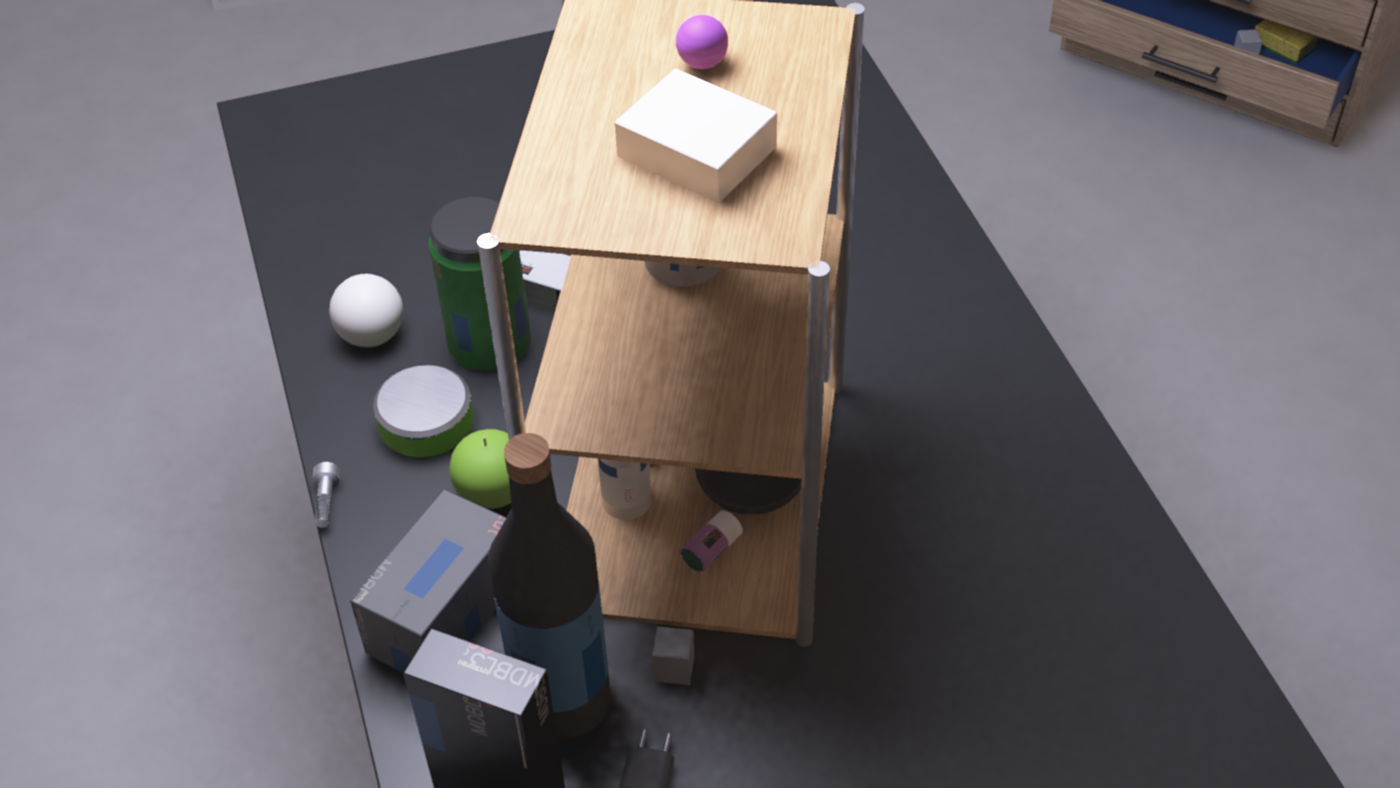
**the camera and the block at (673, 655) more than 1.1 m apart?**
Yes

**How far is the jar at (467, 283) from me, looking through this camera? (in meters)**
It's roughly 1.5 m from the lens.

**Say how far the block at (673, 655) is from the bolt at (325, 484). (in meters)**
0.4 m or so.

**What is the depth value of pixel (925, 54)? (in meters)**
3.2 m.

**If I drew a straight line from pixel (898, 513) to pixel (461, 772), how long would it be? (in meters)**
My estimate is 0.4 m.

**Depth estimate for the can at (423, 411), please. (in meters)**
1.5 m from the camera.

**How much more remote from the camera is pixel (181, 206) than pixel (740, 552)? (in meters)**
My estimate is 1.5 m.

